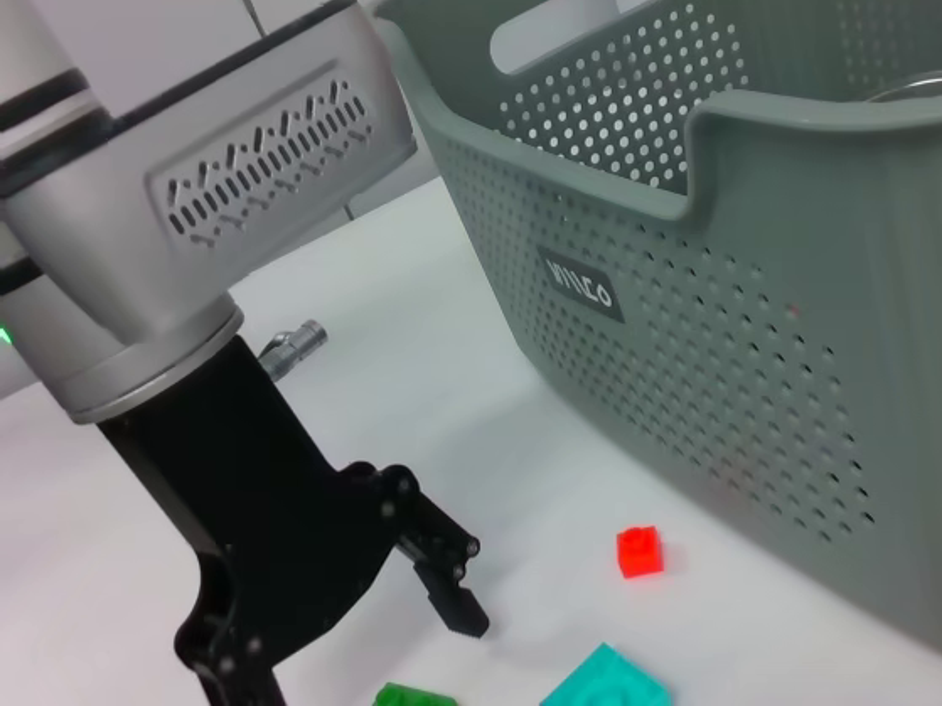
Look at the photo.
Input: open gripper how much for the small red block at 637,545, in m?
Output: 0.016 m
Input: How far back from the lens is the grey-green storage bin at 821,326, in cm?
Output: 26.0 cm
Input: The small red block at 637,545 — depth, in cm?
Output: 38.9 cm
